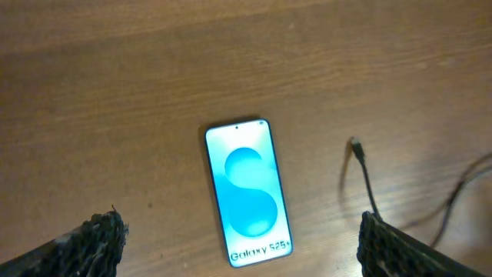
Query: Can you tell whether the phone is broader than 30 mm? True or false?
Result: true
Query: The phone — depth?
Result: 282 mm
Query: Looking at this picture, how long is the phone?
Result: 157 mm
